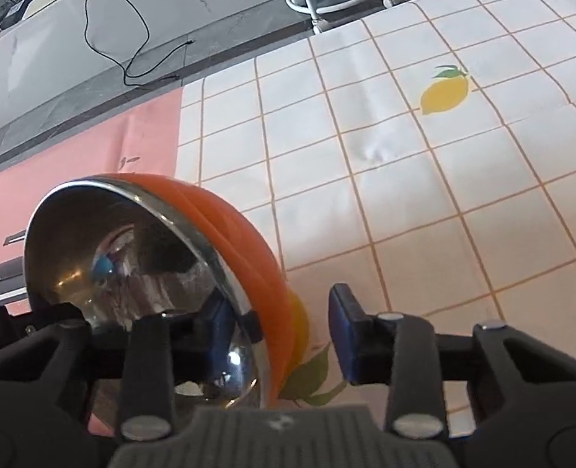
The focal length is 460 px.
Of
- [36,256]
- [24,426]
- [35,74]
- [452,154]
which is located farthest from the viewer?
[35,74]

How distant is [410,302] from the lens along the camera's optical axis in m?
0.211

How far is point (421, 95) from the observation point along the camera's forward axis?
28.1 cm

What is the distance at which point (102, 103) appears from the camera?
1243mm

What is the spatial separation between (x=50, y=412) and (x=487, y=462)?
60 mm

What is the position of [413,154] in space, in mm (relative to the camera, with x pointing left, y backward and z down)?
(-72, -258, -45)

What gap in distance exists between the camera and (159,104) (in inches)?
14.97

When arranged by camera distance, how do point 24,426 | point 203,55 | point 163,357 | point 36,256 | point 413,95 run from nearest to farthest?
point 24,426 → point 163,357 → point 36,256 → point 413,95 → point 203,55

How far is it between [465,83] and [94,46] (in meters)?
1.328

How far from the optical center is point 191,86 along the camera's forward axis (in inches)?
14.91

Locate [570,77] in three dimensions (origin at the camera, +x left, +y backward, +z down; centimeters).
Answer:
(-18.1, -24.5, -9.4)

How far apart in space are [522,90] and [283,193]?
0.535 ft

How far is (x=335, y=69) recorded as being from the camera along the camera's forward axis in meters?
0.325

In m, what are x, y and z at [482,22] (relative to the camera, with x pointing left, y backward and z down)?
(-0.147, -0.301, -0.155)

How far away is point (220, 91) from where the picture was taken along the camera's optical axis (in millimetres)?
359

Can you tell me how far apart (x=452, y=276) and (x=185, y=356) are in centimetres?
15.6

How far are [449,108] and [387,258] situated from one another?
0.354ft

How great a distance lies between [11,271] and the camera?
1.065ft

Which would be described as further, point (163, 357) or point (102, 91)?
point (102, 91)

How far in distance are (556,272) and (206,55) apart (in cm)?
116.6

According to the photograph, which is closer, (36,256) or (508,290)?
(36,256)

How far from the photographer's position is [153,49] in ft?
4.345
